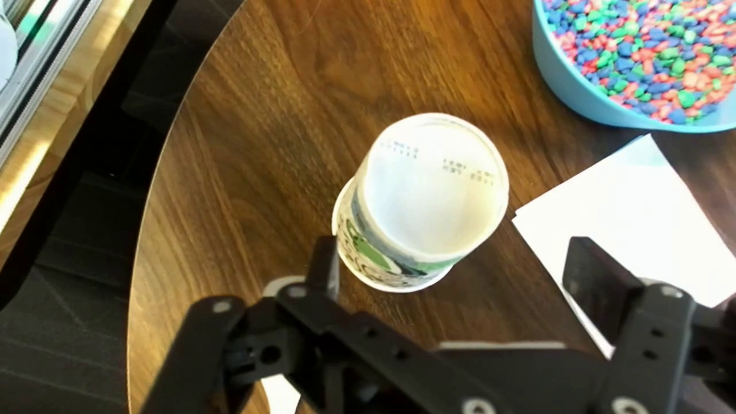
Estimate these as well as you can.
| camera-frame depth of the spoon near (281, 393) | 25 centimeters |
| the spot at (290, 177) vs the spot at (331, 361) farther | the spot at (290, 177) |
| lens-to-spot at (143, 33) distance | 58 centimeters |
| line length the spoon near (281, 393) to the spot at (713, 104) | 32 centimeters |
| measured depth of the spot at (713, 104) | 27 centimeters |
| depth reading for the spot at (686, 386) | 28 centimeters |
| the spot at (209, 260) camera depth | 27 centimeters |
